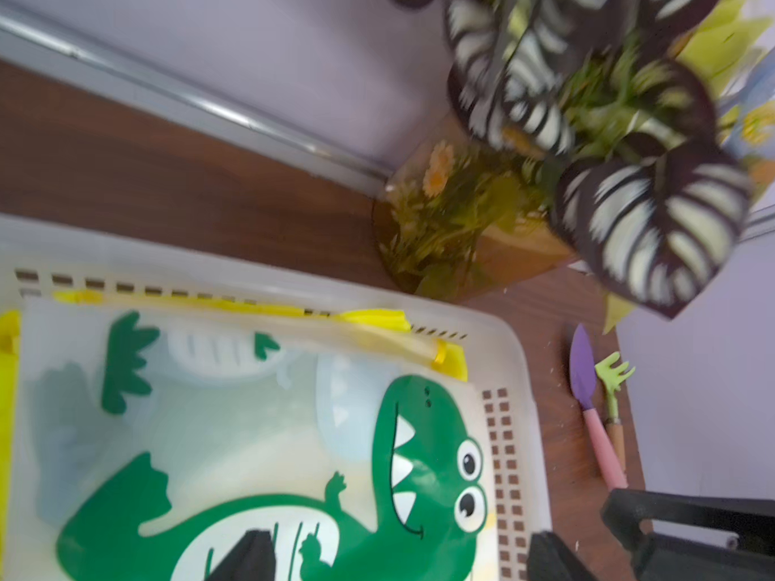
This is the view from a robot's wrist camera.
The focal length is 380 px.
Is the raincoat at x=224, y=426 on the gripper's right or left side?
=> Left
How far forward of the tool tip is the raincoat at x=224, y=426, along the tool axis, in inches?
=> About 2.2 in
